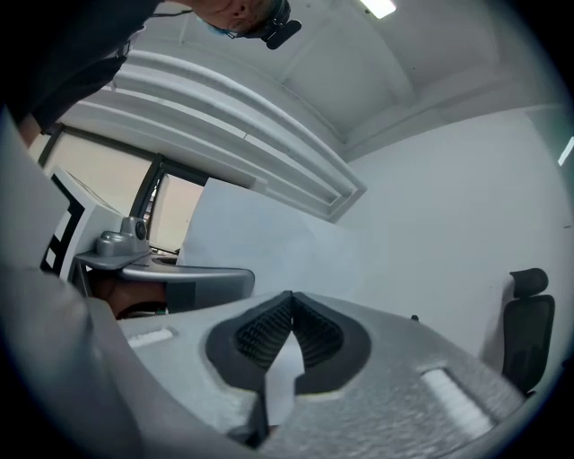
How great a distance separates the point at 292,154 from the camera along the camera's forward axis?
1.163m

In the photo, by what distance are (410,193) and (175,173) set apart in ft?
7.248

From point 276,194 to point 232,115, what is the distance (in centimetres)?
83.7

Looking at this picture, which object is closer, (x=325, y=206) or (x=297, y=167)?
(x=297, y=167)

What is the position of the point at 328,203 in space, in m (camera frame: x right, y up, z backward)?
(0.610, 0.341, -1.921)

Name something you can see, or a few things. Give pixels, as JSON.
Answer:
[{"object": "sheet", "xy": [268, 251]}]

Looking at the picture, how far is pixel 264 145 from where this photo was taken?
45.83 inches

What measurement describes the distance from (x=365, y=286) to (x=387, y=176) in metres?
1.191

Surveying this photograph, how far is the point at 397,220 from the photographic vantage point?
106.1 centimetres

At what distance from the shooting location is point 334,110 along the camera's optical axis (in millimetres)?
1745

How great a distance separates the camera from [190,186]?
1253mm

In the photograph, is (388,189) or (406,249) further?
(388,189)

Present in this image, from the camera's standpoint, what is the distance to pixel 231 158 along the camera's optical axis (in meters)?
1.101

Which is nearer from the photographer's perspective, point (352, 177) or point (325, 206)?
point (352, 177)

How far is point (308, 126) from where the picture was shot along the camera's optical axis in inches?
67.20

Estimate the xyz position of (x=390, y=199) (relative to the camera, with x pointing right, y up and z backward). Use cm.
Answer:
(105.1, 27.3, -116.9)

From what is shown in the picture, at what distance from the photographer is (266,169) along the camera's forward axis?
4.367ft

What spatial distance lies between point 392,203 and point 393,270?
642mm
